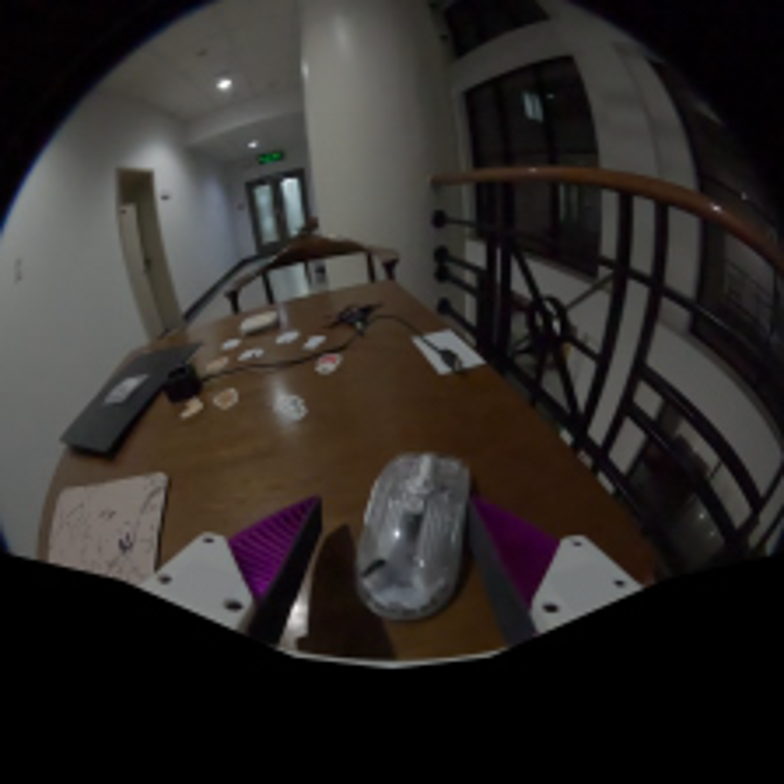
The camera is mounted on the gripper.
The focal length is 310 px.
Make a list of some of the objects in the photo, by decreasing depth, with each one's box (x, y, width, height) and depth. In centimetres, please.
1. wooden chair: [224, 220, 175, 95]; 118.2 cm
2. white paper sheet: [413, 329, 70, 45]; 41.0 cm
3. small sticker: [315, 354, 28, 20]; 39.1 cm
4. black power adapter: [164, 364, 39, 38]; 34.9 cm
5. small sticker: [214, 388, 24, 22]; 34.0 cm
6. small sticker: [182, 399, 21, 21]; 33.5 cm
7. small sticker: [273, 396, 35, 24]; 31.8 cm

